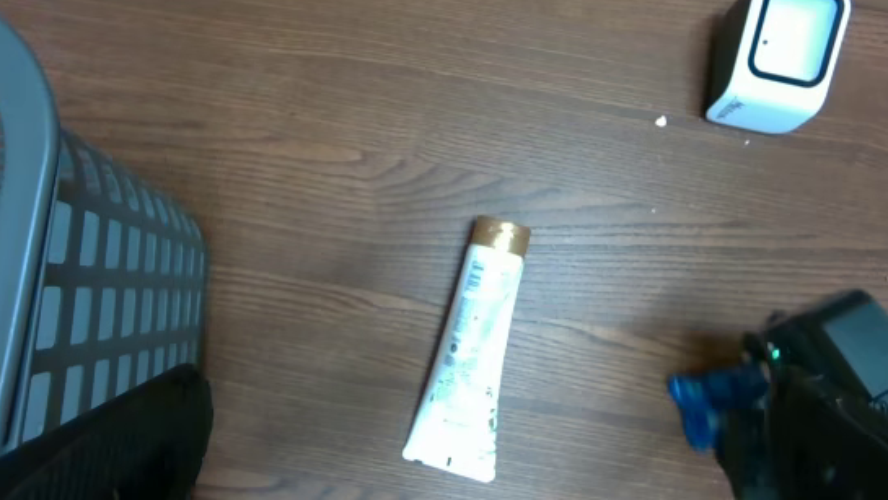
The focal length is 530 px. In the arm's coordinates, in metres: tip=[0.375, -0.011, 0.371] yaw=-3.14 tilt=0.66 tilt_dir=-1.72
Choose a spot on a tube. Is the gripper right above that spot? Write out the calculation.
Tube: pixel (450, 445)
Where the gripper would land: (428, 328)
Gap right in the image ≈ 0.020 m
Gap up in the image ≈ -0.094 m
Image right, in the arm's axes = (cos(yaw), sin(yaw)) = (cos(-3.14), sin(-3.14)) = (-1.000, -0.002)
Image up, in the arm's axes = (-sin(yaw), cos(yaw)) = (0.002, -1.000)
Move = gap right × image right + gap up × image up = 0.020 × (-1.000, -0.002) + (-0.094) × (0.002, -1.000) = (-0.020, 0.094) m
New position = tip + move = (0.375, -0.011) + (-0.020, 0.094) = (0.355, 0.083) m
Length of the move = √((-0.020)² + 0.094²) = 0.096 m
Lined up (within 0.02 m)? 0.096 ≥ 0.02, so no
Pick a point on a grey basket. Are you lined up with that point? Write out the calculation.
Grey basket: pixel (80, 246)
Where the gripper would land: (428, 328)
Gap right in the image ≈ -0.166 m
Gap up in the image ≈ 0.041 m
Image right, in the arm's axes = (cos(yaw), sin(yaw)) = (cos(-3.14), sin(-3.14)) = (-1.000, -0.002)
Image up, in the arm's axes = (-sin(yaw), cos(yaw)) = (0.002, -1.000)
Move = gap right × image right + gap up × image up = -0.166 × (-1.000, -0.002) + 0.041 × (0.002, -1.000) = (0.166, -0.041) m
New position = tip + move = (0.375, -0.011) + (0.166, -0.041) = (0.541, -0.052) m
Length of the move = √(0.166² + (-0.041)²) = 0.171 m
Lined up (within 0.02 m)? 0.171 ≥ 0.02, so no
